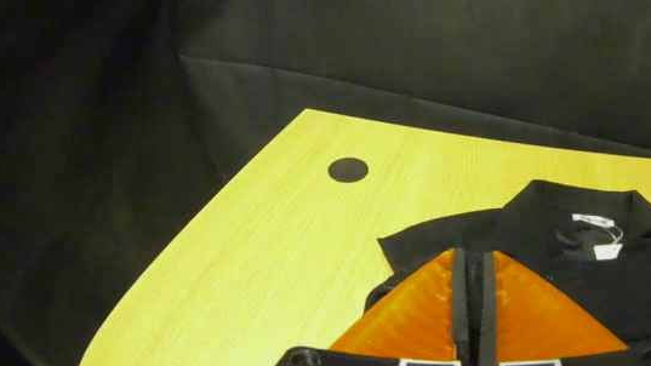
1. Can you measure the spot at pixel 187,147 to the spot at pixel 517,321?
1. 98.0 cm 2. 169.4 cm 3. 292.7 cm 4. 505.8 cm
1. 98.0 cm
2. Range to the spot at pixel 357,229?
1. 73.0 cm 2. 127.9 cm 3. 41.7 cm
3. 41.7 cm
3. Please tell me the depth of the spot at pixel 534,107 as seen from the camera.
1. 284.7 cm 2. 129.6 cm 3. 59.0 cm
3. 59.0 cm
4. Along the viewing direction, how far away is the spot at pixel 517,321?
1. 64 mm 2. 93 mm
2. 93 mm
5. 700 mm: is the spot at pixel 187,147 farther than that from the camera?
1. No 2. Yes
2. Yes
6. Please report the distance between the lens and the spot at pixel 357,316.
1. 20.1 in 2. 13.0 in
2. 13.0 in
